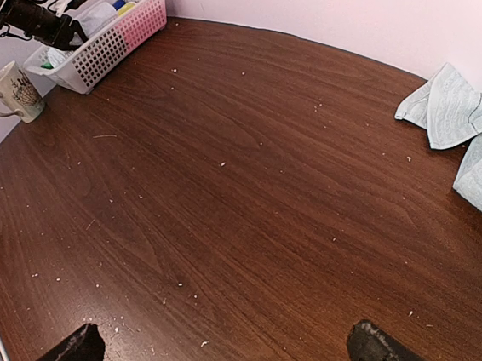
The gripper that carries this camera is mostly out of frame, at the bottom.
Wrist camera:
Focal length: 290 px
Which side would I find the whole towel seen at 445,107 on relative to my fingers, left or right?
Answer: Right.
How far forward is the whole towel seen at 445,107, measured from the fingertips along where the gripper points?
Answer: 227 mm.
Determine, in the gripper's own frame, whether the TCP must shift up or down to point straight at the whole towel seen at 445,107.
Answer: Up.
